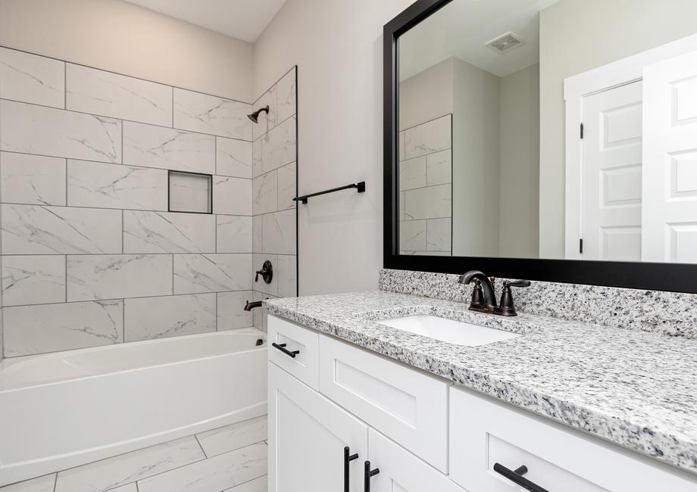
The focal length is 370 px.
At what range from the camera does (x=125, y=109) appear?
2.44 meters

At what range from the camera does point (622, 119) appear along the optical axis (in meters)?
0.87

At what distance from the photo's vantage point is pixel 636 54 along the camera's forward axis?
85 centimetres

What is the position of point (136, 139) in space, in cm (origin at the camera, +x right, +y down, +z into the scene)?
(-141, -71, 248)

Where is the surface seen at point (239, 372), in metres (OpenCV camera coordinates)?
(-0.65, 0.75, 2.21)

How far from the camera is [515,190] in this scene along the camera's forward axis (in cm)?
112

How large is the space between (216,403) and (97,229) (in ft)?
4.36

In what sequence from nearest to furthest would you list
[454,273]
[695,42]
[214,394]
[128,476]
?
[695,42]
[454,273]
[128,476]
[214,394]

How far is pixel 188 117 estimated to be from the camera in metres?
2.68

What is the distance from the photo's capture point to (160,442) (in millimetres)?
1955

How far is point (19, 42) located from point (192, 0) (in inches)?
40.0

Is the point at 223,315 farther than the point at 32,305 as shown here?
Yes

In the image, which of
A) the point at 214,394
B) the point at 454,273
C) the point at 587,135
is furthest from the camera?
the point at 214,394

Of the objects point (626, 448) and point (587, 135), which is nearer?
point (626, 448)

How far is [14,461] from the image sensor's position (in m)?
1.65

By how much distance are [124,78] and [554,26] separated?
2.52 meters

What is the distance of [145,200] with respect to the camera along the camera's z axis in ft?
8.28

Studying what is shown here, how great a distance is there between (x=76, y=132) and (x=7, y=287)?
3.23ft

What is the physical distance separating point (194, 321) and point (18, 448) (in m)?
1.15

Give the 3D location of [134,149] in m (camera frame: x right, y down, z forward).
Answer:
(-1.42, -0.64, 2.47)

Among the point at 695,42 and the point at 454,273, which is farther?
the point at 454,273

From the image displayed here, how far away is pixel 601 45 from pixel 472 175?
1.56 feet

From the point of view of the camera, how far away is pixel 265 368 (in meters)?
2.31
